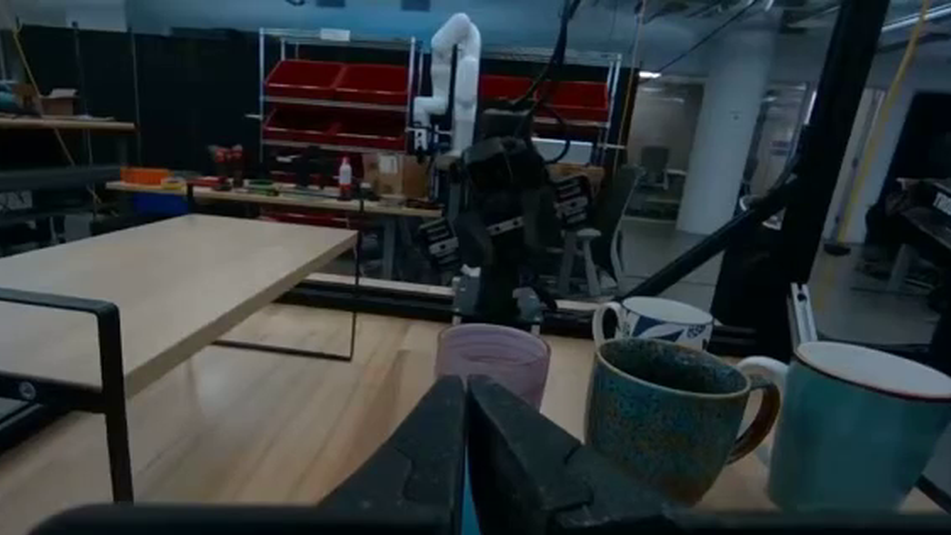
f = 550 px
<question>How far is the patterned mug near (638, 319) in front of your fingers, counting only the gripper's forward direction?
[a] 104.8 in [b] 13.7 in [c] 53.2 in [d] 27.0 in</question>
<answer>b</answer>
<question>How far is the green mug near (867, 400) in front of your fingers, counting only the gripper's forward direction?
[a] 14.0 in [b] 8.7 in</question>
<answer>b</answer>
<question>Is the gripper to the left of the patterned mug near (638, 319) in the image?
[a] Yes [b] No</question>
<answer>a</answer>
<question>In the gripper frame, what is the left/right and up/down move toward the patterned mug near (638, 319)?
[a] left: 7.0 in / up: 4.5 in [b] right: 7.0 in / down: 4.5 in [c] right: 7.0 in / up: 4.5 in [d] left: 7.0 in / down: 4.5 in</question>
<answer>b</answer>
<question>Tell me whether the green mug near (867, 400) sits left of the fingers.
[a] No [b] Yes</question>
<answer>a</answer>
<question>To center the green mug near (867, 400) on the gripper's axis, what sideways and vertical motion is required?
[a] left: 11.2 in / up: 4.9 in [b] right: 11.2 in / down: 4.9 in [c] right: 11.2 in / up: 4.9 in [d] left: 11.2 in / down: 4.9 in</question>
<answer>b</answer>
